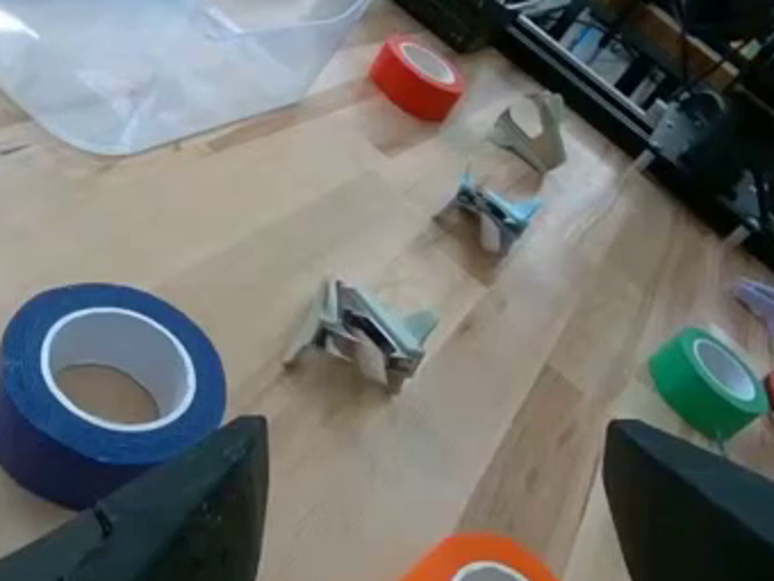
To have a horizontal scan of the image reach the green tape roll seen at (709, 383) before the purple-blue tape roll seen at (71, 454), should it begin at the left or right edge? Right.
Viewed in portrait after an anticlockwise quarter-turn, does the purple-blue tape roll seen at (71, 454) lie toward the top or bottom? Bottom.
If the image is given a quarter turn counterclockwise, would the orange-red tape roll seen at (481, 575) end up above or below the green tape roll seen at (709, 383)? Below.
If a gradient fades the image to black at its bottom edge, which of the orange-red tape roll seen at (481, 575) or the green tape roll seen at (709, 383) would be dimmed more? The orange-red tape roll.
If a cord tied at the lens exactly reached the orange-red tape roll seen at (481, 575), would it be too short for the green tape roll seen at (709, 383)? Yes.
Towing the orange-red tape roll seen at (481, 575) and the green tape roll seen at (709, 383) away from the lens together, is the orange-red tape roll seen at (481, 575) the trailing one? Yes.
